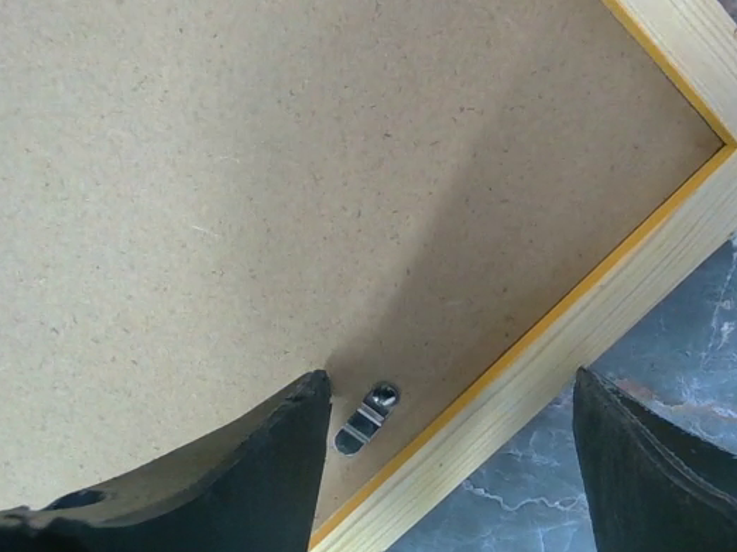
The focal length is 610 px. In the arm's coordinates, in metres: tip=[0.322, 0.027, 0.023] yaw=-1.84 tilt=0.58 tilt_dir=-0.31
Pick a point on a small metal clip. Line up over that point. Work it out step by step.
Small metal clip: at (380, 401)
Where the gripper would land: (448, 359)
Error right in the picture ≈ -0.018 m
Error up in the picture ≈ -0.011 m
Picture right, in the arm's axes = (cos(yaw), sin(yaw)) = (cos(-1.84), sin(-1.84)) = (-0.266, -0.964)
Picture up, in the arm's axes = (-sin(yaw), cos(yaw)) = (0.964, -0.266)
Move = error right × picture right + error up × picture up = -0.018 × (-0.266, -0.964) + (-0.011) × (0.964, -0.266) = (-0.006, 0.020) m
Target = tip + move = (0.322, 0.027) + (-0.006, 0.020) = (0.316, 0.047) m
Length of the move = √((-0.006)² + 0.020²) = 0.021 m
Lined up before moving (within 0.02 m)? 0.021 ≥ 0.02, so no
